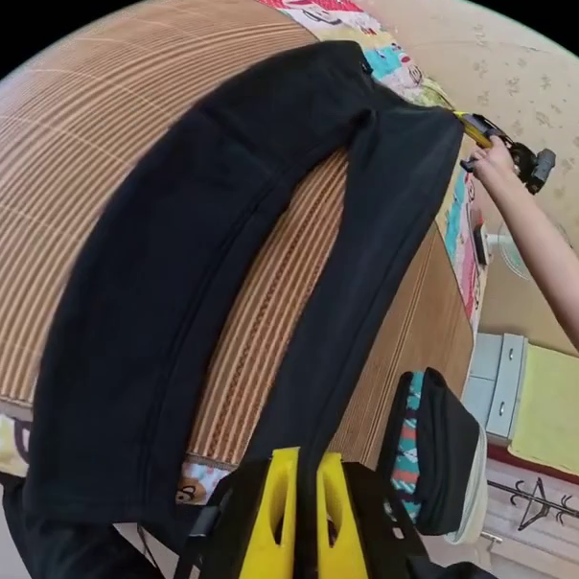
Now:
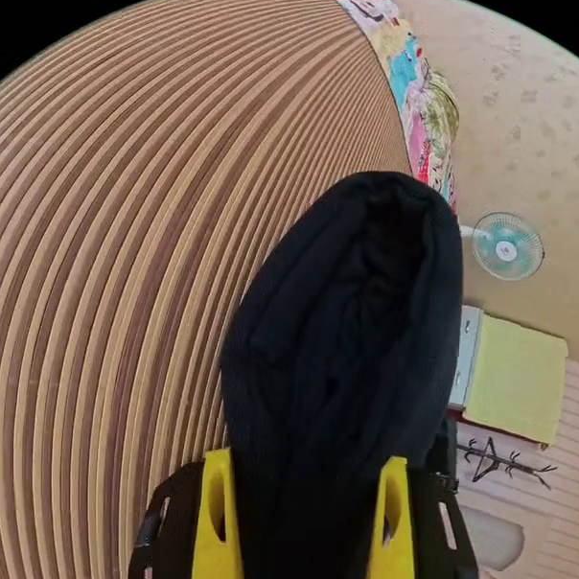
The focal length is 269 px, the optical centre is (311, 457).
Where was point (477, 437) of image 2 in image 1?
[525, 478]
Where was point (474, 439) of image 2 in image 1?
[521, 480]
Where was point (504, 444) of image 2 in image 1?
[555, 488]
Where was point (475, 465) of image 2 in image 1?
[522, 511]
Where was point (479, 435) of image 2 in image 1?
[527, 477]
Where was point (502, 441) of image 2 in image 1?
[553, 484]
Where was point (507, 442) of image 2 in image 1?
[558, 486]
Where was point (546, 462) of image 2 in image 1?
out of view
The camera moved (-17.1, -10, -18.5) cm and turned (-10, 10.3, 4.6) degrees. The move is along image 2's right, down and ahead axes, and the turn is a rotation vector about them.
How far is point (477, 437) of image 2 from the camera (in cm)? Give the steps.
Match in image 1: (525, 478)
Lens distortion: too large to triangulate
Estimated depth: about 226.4 cm
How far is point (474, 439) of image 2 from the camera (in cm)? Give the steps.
Match in image 1: (521, 480)
Lens distortion: too large to triangulate
Estimated depth: about 227.9 cm
